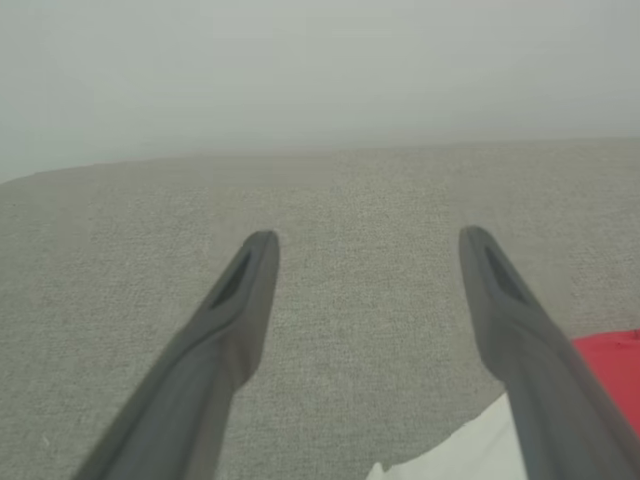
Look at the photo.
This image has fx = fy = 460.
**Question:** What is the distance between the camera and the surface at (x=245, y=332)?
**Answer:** approximately 86mm

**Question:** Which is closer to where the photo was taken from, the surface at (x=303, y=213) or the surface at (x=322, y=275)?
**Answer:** the surface at (x=322, y=275)

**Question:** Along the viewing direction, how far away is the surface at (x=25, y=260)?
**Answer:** approximately 346mm

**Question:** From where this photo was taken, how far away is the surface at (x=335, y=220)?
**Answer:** approximately 332mm

